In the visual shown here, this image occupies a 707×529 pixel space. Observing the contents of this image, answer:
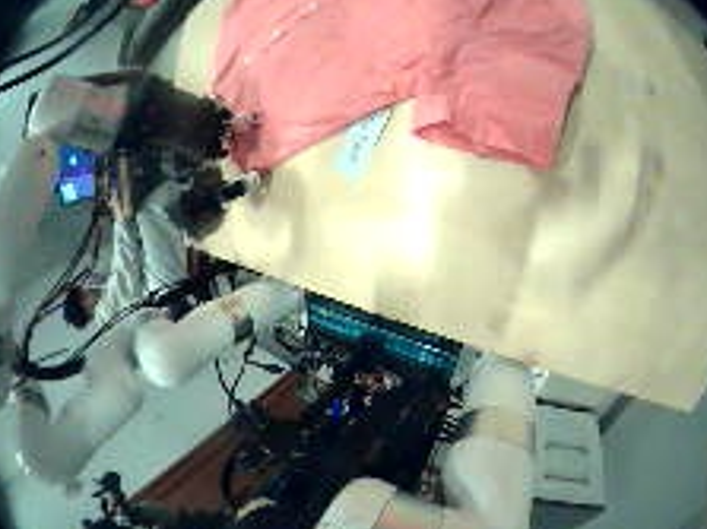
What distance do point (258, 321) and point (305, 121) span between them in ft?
1.13

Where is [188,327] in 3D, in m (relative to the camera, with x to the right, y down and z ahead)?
(-0.265, 0.095, 0.329)

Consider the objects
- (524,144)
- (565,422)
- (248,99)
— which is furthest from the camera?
(565,422)

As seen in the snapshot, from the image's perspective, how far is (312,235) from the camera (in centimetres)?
38.2

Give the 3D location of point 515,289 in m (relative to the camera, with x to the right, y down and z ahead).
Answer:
(0.184, 0.025, 0.237)

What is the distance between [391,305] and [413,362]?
5.73 inches

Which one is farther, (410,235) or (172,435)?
(172,435)

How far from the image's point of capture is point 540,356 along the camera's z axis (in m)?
0.23

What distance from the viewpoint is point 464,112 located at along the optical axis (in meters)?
0.21

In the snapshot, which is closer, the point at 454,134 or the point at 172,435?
the point at 454,134

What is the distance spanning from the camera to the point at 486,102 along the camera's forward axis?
0.19 m

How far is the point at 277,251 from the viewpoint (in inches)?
17.36

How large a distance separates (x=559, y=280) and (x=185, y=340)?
1.660ft

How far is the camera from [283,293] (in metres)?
0.47

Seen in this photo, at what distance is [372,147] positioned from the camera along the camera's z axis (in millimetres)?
286

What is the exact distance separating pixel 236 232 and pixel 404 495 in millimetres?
539

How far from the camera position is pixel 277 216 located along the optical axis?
16.28 inches

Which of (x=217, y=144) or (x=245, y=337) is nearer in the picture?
(x=217, y=144)

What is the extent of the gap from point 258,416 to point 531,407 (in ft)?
1.11

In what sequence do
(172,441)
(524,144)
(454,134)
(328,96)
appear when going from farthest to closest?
1. (172,441)
2. (328,96)
3. (454,134)
4. (524,144)

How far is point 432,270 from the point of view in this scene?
0.948 ft

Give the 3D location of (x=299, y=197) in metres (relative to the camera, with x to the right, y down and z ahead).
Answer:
(-0.085, -0.107, 0.373)

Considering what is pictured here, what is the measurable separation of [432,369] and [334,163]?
368 mm
